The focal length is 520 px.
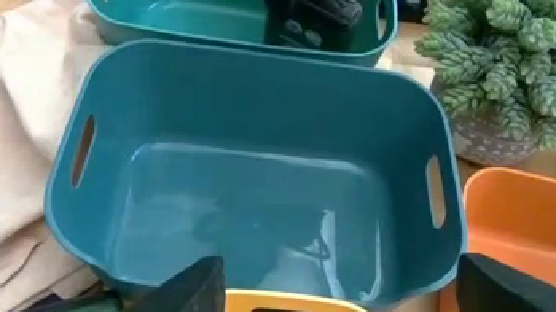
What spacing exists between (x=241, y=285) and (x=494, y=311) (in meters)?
0.23

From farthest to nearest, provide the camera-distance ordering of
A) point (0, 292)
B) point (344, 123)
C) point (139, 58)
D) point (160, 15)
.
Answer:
point (160, 15) → point (344, 123) → point (139, 58) → point (0, 292)

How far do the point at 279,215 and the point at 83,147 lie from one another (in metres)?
0.13

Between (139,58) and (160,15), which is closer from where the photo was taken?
(139,58)

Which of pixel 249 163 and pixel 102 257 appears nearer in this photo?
pixel 102 257

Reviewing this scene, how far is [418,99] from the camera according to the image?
0.32 meters

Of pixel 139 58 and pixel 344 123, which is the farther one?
pixel 344 123

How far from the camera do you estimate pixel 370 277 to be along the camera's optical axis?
0.32 m

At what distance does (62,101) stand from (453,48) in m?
0.25

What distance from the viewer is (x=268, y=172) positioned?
35.9 cm

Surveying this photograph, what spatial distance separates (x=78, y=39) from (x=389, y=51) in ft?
0.85

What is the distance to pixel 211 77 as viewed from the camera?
12.83 inches

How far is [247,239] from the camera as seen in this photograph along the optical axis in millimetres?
327

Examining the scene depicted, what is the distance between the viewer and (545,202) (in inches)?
12.52

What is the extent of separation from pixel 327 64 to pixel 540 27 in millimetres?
123

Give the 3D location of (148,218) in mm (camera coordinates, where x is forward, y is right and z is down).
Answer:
(327, -82, 40)

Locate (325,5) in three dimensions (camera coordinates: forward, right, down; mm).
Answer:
(360, 33, -103)

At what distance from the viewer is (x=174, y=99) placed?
338 mm

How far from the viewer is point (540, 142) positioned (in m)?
0.31

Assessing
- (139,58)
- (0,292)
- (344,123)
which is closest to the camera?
(0,292)

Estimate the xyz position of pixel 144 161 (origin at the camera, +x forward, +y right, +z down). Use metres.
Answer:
(0.350, -0.090, 0.004)

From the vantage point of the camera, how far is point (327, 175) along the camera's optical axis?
363 mm

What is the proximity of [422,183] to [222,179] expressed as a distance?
133 mm
